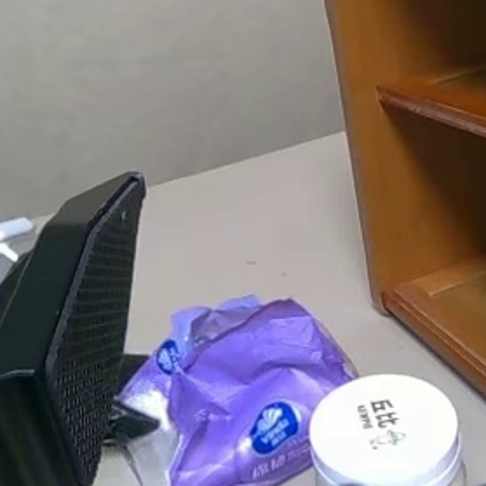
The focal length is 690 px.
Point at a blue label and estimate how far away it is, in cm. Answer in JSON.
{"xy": [279, 422], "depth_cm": 31.5}
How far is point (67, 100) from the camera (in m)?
0.96
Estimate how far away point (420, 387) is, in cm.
25.3
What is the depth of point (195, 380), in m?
0.33
